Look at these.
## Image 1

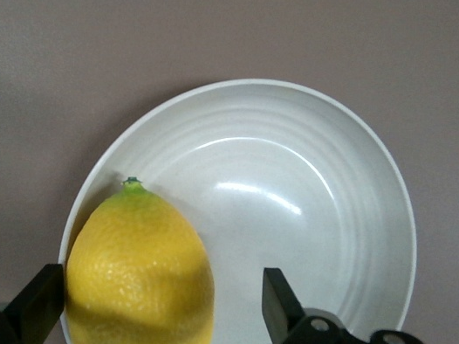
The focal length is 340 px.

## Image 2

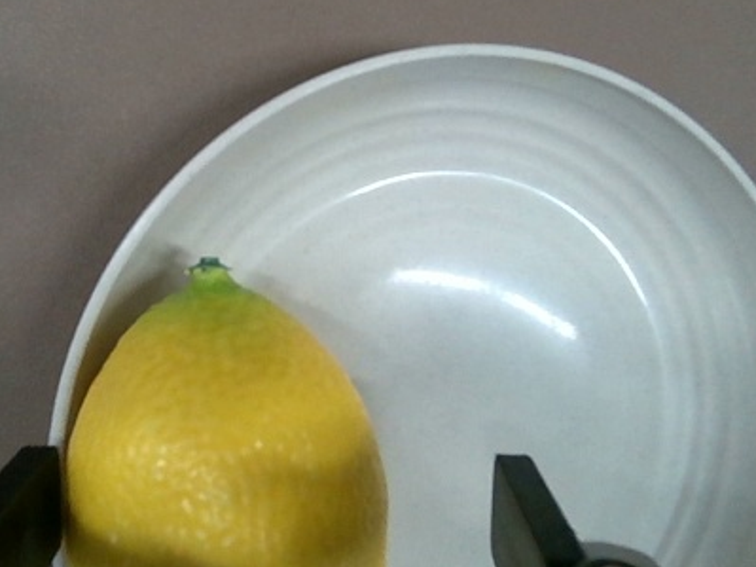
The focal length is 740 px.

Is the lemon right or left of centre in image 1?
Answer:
left
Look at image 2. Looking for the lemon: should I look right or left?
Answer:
left
